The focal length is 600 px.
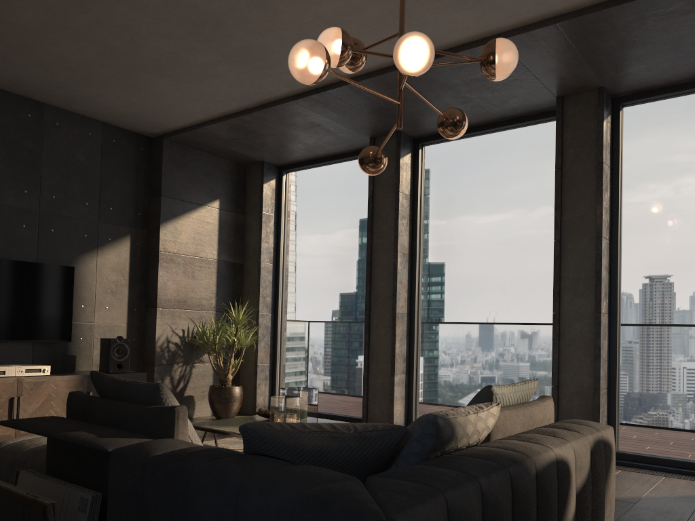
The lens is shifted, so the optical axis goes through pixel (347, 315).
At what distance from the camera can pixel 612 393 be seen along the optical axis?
192 inches

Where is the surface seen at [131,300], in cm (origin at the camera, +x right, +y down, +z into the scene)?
(-227, -16, 630)

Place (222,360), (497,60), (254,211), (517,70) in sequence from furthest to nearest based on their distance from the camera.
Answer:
(254,211)
(222,360)
(517,70)
(497,60)

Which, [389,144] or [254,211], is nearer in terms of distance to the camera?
[389,144]

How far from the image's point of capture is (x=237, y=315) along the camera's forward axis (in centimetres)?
639

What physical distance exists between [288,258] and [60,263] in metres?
2.53

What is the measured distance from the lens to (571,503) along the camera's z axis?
2.23 meters

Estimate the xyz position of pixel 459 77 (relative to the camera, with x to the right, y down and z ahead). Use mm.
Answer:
(877, -1858, 4682)

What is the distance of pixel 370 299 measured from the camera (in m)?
6.10

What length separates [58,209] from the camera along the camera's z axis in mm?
5686

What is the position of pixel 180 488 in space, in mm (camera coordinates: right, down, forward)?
(-483, 500, 1729)

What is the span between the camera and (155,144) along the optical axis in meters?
6.47

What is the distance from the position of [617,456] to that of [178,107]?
4921mm

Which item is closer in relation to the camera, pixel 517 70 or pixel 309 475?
pixel 309 475

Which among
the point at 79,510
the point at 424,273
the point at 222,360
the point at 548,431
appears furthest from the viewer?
the point at 222,360

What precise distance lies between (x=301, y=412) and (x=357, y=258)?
2753 millimetres

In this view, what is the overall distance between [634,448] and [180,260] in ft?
15.7

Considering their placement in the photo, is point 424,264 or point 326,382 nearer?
point 424,264

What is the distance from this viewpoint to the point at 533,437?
2.31m

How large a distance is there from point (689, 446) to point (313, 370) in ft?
12.5

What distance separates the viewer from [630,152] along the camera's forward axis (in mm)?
4907

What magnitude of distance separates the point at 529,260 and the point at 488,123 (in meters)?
1.38

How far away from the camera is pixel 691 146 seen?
4.64 meters
